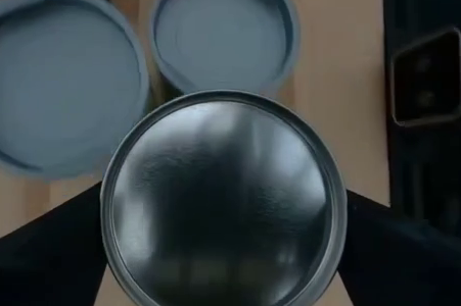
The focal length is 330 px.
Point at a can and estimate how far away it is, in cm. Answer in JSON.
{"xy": [225, 36], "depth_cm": 13.9}
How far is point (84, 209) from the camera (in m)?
0.083
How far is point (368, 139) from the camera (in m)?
0.196
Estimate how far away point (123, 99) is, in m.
0.112
